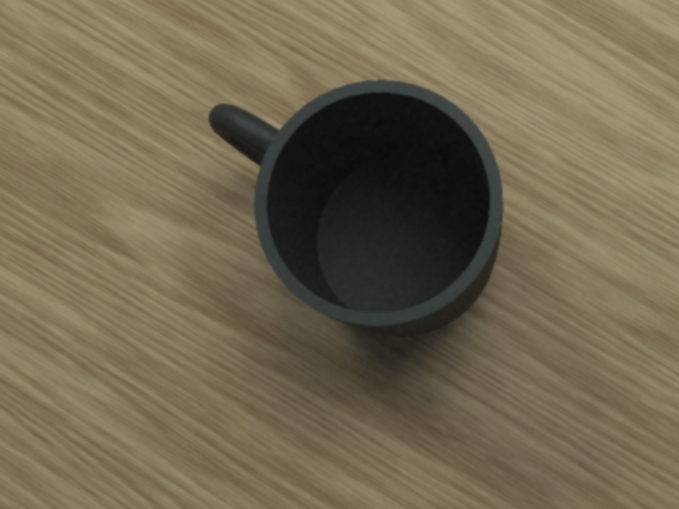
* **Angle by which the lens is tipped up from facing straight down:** 11 deg
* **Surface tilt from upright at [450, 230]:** 90 deg
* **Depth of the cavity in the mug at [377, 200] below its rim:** 3.3 in
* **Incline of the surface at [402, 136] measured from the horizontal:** 87 deg
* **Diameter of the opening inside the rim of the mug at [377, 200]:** 2.8 in
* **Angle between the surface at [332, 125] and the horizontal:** 89 deg
